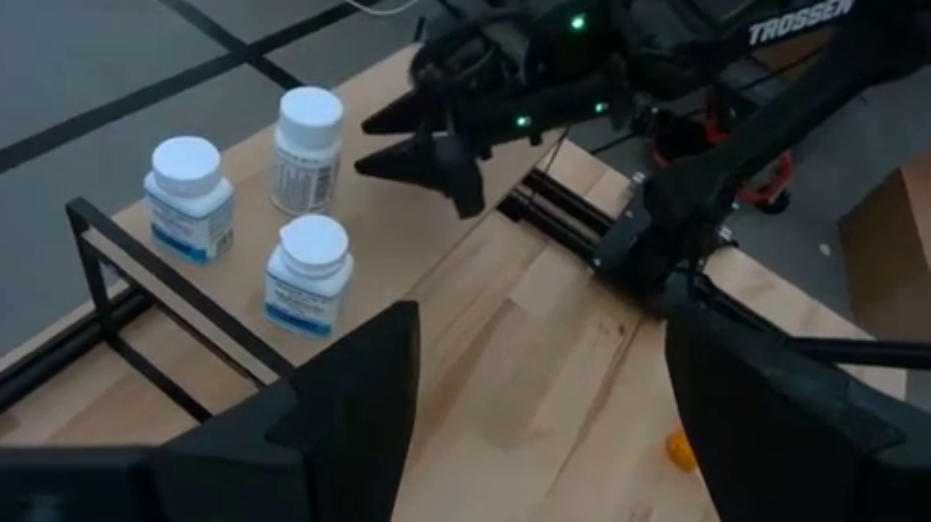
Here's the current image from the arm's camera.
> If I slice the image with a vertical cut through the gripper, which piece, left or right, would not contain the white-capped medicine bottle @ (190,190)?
Right.
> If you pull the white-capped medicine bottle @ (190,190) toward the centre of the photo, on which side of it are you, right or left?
Right.
